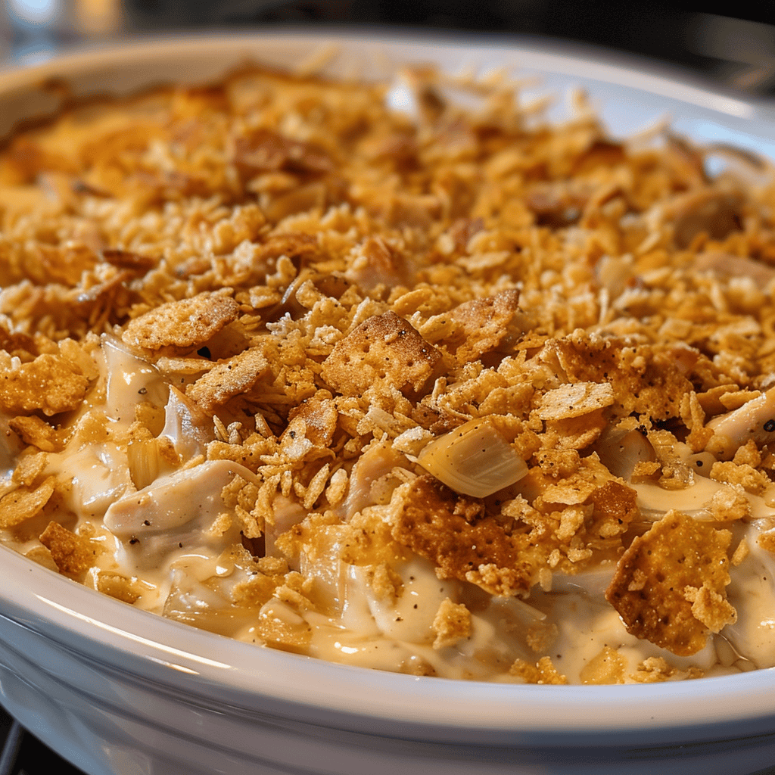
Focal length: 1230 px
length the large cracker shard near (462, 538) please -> 3.5 cm
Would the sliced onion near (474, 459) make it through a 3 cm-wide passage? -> yes
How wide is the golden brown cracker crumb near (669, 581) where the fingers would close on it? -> 2.6 cm
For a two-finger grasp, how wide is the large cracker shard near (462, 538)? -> 1.8 cm
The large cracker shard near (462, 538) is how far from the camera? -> 26.6 cm
